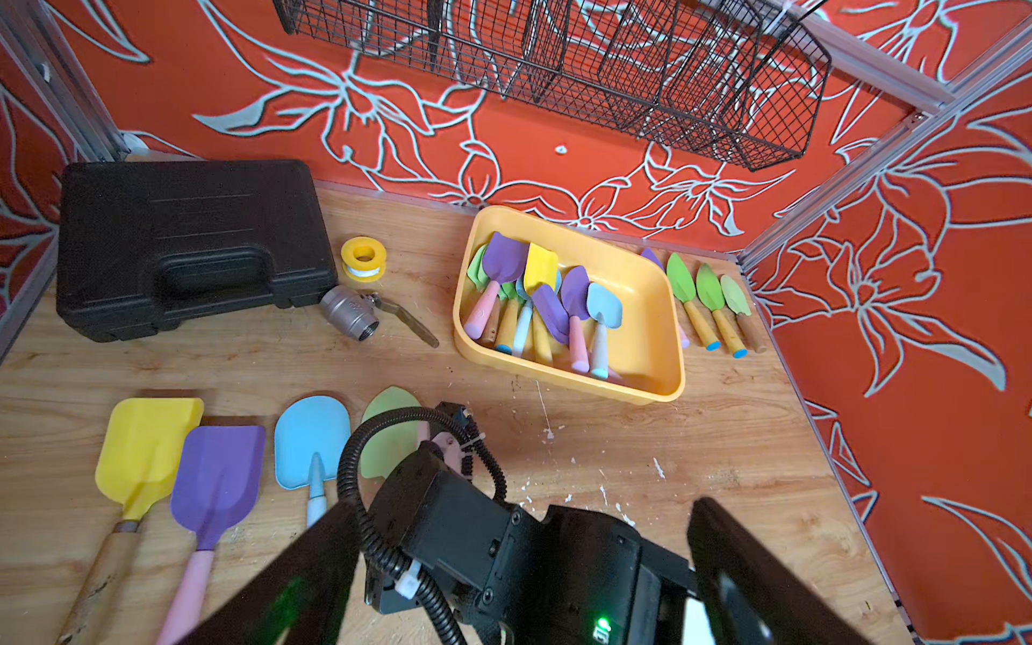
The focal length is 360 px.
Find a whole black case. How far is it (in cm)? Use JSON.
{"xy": [191, 245], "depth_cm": 38.8}
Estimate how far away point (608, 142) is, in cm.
60.4
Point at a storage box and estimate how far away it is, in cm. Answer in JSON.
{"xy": [636, 312], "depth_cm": 66.0}
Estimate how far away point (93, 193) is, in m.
0.379
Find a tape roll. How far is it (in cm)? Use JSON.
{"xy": [363, 257], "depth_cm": 52.3}
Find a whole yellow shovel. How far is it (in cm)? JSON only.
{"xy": [145, 445], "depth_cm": 34.1}
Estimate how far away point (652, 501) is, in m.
0.501
